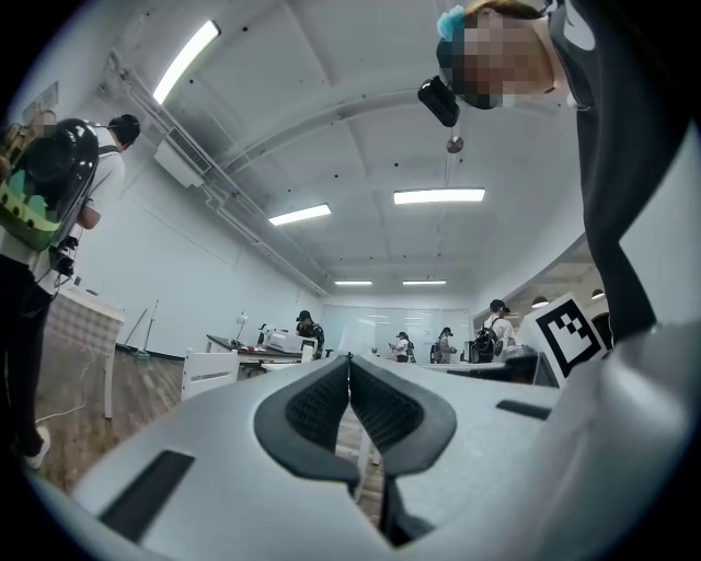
* **the spot at (425, 345) depth from viewpoint:** 472 cm.
* **nearest pick (the spot at (459, 311), the spot at (338, 167)):** The spot at (338, 167).
* **nearest to cam (the spot at (320, 273)|the spot at (279, 332)):** The spot at (279, 332).
* **the spot at (423, 157) z-depth:** 212 cm.
* **the spot at (340, 161) z distance from camera:** 241 cm.
* **distance from the spot at (423, 157) to the spot at (338, 167):** 139 cm.
* **the spot at (459, 311) distance from the spot at (340, 161):** 545 cm.
